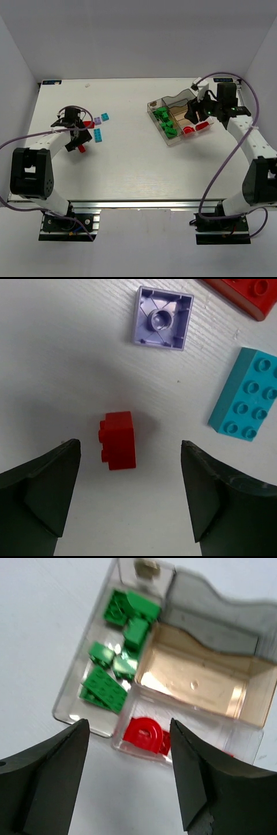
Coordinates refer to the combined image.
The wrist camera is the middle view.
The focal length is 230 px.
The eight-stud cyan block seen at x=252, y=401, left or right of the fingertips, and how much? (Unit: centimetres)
right: 8.7 cm
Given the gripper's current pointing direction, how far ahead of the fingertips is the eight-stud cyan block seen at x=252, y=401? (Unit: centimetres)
3.2 cm
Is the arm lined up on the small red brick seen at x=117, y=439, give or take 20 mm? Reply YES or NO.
YES
